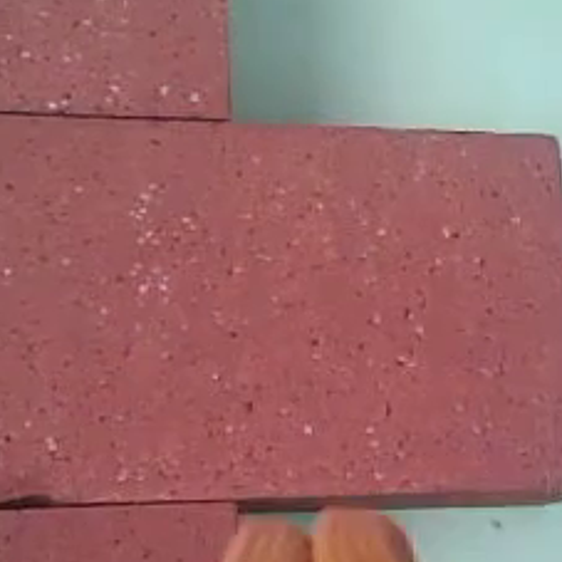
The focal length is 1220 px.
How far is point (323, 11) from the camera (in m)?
0.458
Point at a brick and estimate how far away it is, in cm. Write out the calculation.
Pixel: (65, 310)
Opposite edges: (190, 125), (190, 498)
Apparent span = 498 - 125 = 373 px
Real span ≈ 11.5 cm
Depth = focal length · real span / apparent span = 1220 · 11.5 / 373 = 37.6 cm
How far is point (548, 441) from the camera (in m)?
0.374
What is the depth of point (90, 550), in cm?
34.2
